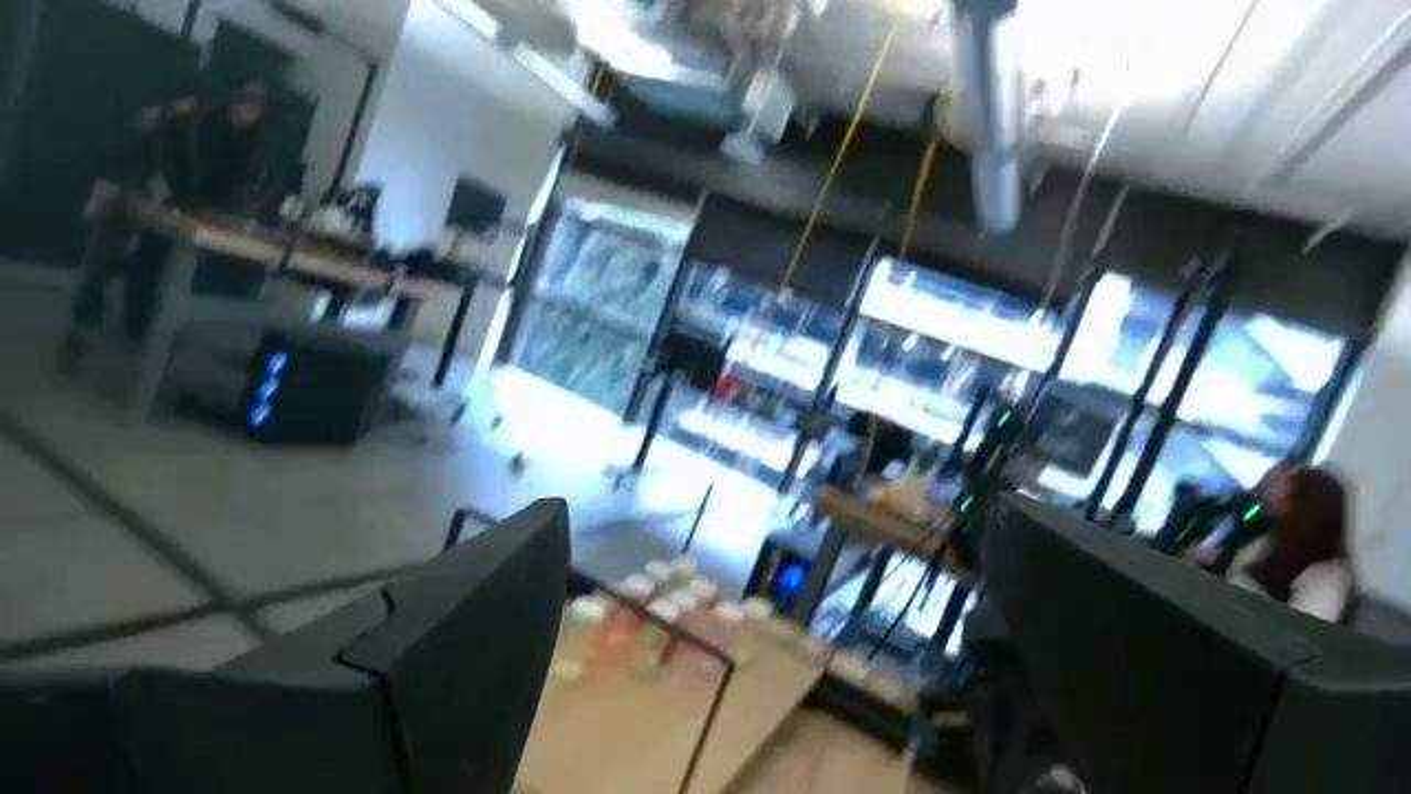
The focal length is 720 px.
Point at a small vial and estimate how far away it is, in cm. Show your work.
Location: (580, 629)
Endpoints: (564, 679), (591, 595)
Apparent size = √((591 − 564)² + (679 − 595)²) = 88 px
Real size ≈ 6.7 cm
Depth = focal length × real size ÷ apparent size = 720 × 6.7 ÷ 88 = 54.8 cm
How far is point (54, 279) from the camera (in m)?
2.650
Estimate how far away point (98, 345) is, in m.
2.395
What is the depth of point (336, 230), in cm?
247.6
